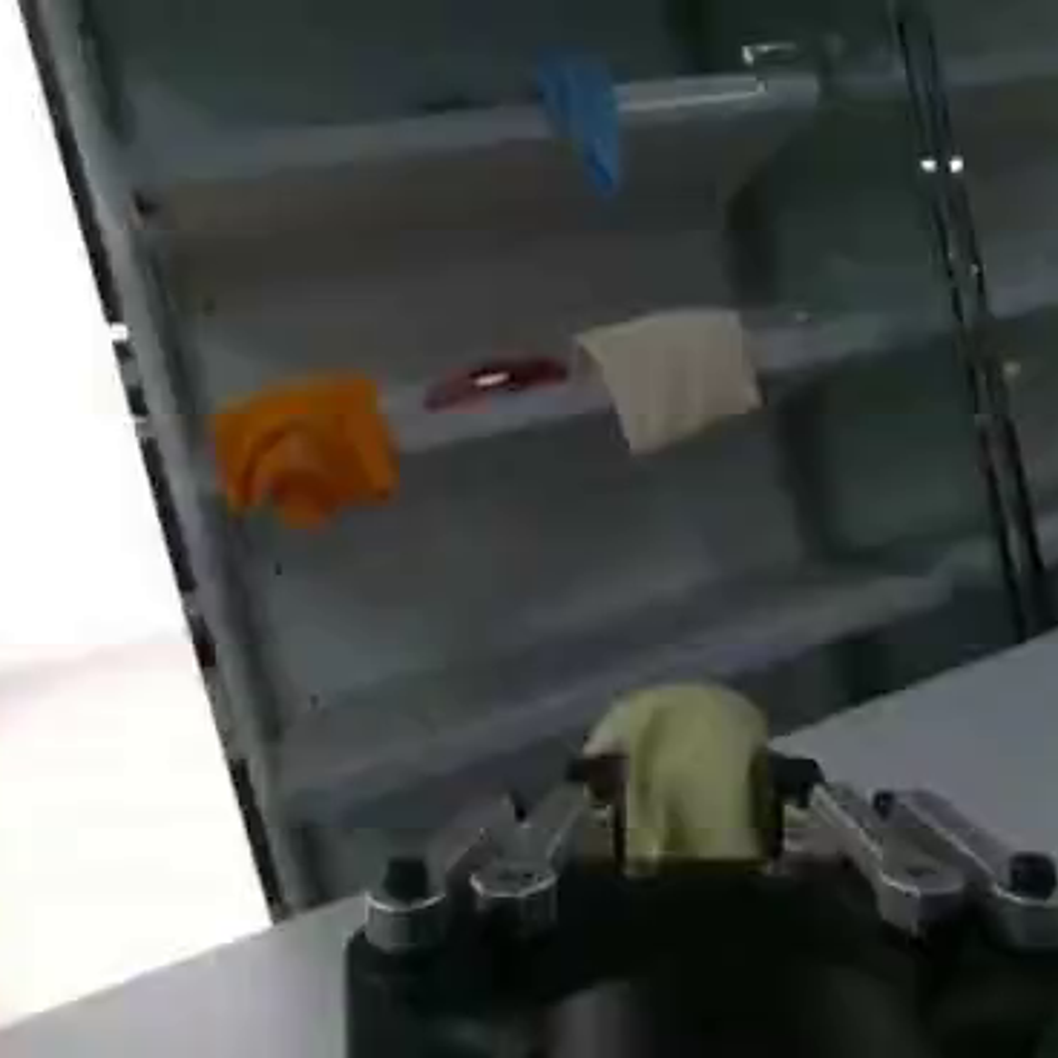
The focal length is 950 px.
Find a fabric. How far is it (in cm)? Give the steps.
Pixel: (671, 357)
Edges: (654, 316), (693, 433)
Size in the image = sqrt((693 - 654)^2 + (433 - 316)^2) = 123 px
Real size ≈ 15.2 cm
Depth = focal length * real size / size in the image = 950 * 15.2 / 123 = 117.4 cm
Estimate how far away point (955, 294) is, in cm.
118.7
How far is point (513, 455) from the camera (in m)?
1.475
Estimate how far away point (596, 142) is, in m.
1.147
